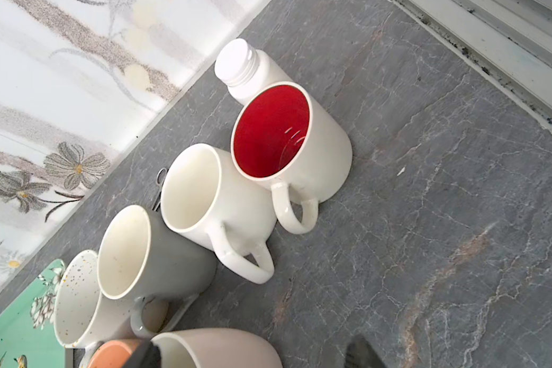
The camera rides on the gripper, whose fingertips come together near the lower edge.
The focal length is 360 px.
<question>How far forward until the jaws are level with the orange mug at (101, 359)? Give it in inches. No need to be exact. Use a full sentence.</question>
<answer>Looking down the gripper's axis, the fingertips are behind the orange mug at (101, 359) by 6 in.</answer>
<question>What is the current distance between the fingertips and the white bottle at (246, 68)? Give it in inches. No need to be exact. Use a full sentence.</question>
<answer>The white bottle at (246, 68) lies roughly 10 in from the fingertips.</answer>
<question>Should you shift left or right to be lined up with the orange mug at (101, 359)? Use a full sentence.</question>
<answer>In this image, the orange mug at (101, 359) sits on the gripper's left.</answer>
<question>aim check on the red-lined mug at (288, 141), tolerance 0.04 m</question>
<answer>Nope</answer>
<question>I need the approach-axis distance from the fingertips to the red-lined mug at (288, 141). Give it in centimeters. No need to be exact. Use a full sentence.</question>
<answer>In the pointing direction, the distance still to close between the jaws and the red-lined mug at (288, 141) is 26 cm.</answer>
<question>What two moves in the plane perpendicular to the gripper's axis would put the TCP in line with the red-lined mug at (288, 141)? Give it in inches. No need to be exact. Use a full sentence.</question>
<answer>The alignment correction needed for the red-lined mug at (288, 141) in the gripper's own frame is 2 in right and 2 in down.</answer>
